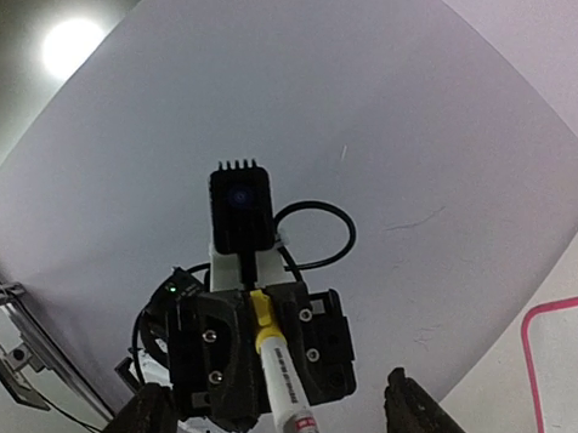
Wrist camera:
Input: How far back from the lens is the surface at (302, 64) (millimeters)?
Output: 735 millimeters
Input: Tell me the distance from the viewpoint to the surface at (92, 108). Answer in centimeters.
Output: 74.0 centimeters
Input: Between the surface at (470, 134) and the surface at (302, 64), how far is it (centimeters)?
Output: 34.1 centimeters
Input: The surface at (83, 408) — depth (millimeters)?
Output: 728 millimeters
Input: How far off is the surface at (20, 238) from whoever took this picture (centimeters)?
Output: 74.4 centimeters
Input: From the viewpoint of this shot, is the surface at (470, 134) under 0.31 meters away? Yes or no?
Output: no
